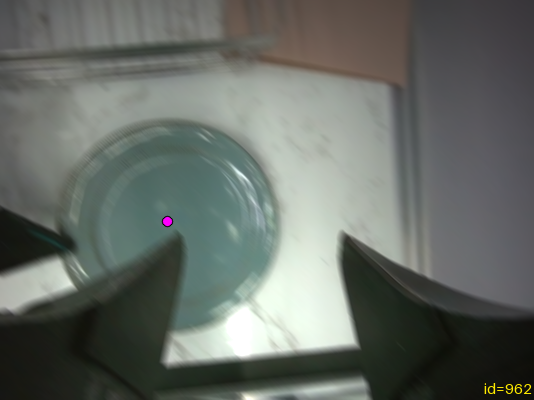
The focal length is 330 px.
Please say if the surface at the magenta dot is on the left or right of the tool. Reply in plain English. Pretty sure it's left.
